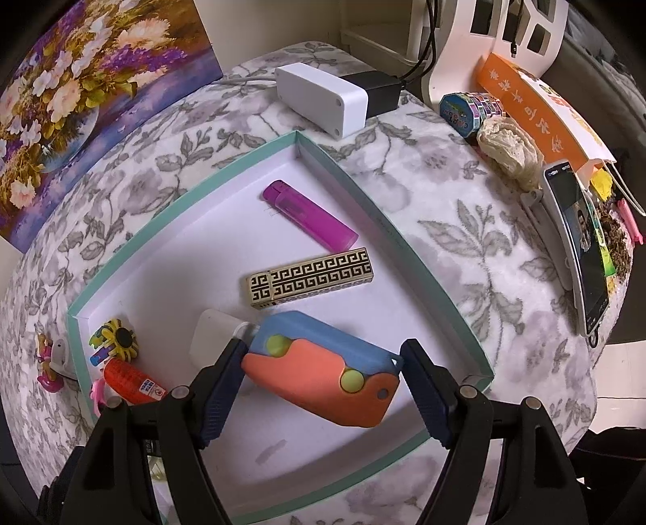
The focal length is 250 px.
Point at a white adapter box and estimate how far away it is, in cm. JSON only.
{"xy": [318, 94], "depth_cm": 17.8}
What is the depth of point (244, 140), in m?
0.22
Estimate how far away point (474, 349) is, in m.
0.13
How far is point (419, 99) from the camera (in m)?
0.24
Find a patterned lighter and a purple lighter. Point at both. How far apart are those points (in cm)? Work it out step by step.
Patterned lighter: pixel (311, 278), depth ≈ 15.3 cm
Purple lighter: pixel (311, 215), depth ≈ 17.1 cm
Gap across the image ≈ 4.4 cm
Depth gap = 17.1 - 15.3 = 1.8 cm
Distance = sqrt(gap across the image^2 + depth gap^2) = sqrt(4.4^2 + 1.8^2) = 4.8 cm
